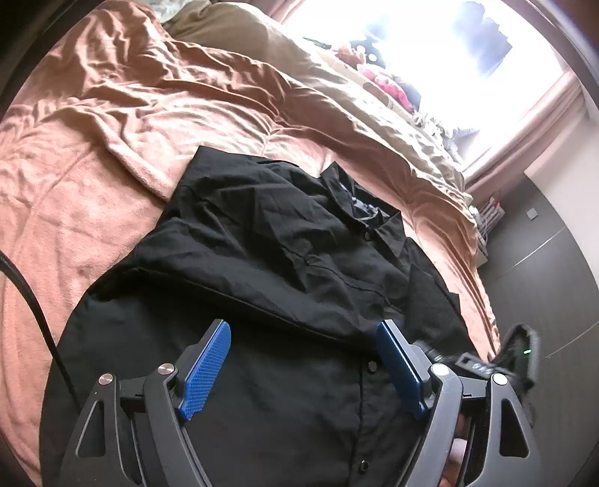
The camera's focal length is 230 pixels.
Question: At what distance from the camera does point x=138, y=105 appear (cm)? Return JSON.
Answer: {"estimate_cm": 24.0}

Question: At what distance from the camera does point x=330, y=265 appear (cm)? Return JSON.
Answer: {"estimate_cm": 25.7}

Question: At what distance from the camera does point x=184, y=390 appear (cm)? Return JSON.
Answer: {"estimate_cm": 6.0}

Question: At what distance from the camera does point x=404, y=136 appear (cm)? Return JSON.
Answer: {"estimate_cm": 71.3}

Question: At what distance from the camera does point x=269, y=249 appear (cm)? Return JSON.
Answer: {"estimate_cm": 21.8}

